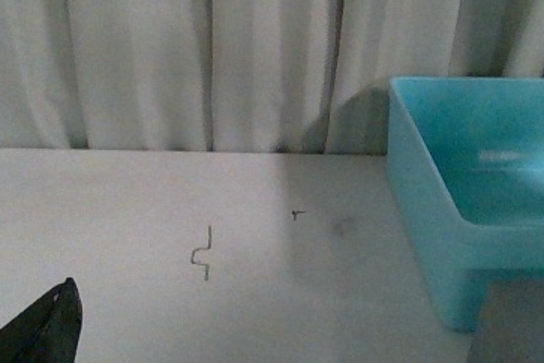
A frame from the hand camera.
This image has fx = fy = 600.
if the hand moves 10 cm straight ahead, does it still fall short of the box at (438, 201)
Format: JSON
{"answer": true}
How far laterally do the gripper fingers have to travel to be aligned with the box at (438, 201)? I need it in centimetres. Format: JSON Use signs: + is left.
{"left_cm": -12}
